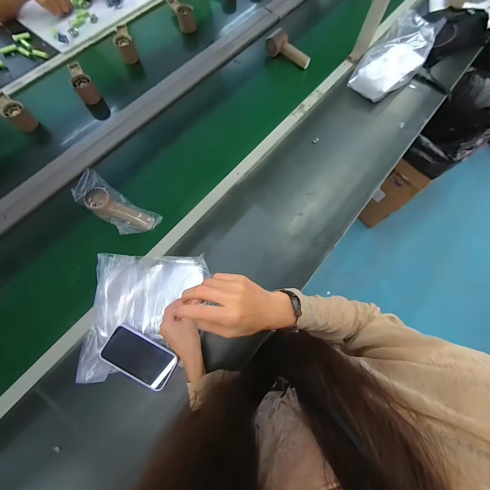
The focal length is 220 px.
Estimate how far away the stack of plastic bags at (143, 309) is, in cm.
47.8
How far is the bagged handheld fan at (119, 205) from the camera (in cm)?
54.0
